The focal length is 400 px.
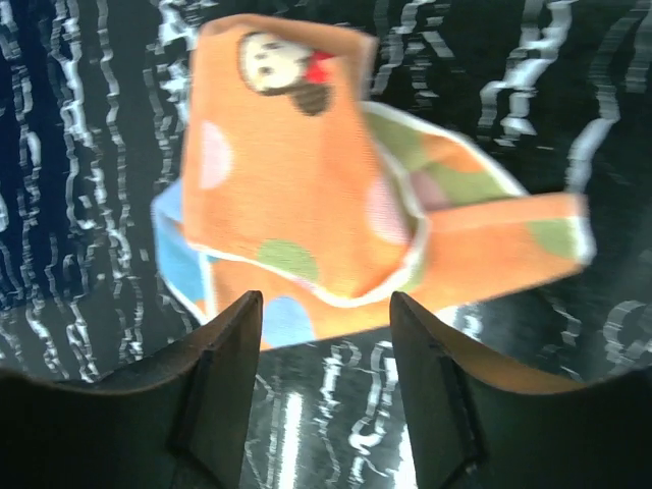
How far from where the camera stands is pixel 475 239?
0.759 ft

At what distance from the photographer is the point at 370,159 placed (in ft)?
0.650

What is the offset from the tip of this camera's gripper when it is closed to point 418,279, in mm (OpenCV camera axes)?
(53, -2, 81)

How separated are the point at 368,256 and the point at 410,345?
10.7 cm

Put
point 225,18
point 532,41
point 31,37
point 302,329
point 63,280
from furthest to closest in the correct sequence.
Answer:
point 63,280
point 31,37
point 302,329
point 225,18
point 532,41

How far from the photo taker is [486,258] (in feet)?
0.758

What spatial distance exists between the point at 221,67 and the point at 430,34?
0.382ft

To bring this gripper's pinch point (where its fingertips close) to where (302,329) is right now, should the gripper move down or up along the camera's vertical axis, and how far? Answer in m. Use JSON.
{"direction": "down", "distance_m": 0.038}

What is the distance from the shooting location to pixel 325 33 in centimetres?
22.8

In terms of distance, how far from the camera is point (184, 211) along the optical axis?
0.264 m

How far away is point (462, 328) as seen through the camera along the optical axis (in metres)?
0.261

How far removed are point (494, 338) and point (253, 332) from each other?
18.3 centimetres

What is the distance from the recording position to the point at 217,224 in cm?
25.6

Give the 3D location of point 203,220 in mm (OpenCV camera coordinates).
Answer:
(-83, -18, 260)

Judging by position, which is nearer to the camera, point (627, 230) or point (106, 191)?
point (627, 230)

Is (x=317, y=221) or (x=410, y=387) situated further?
(x=317, y=221)

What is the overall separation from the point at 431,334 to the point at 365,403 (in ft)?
0.738

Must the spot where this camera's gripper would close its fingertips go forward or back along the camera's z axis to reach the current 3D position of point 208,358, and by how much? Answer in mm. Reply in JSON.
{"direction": "back", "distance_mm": 63}

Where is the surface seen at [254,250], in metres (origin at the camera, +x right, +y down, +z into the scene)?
(-0.048, 0.001, 0.251)

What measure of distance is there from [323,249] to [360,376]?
4.78 inches

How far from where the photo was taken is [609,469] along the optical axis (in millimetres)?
39

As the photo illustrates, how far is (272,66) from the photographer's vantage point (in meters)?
0.206

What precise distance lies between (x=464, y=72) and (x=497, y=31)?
25mm

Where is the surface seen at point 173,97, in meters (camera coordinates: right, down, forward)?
(-0.110, -0.107, 0.279)

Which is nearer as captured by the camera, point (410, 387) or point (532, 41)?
point (410, 387)

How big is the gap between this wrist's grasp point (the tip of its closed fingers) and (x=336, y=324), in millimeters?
127

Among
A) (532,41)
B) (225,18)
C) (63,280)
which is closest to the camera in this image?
(532,41)
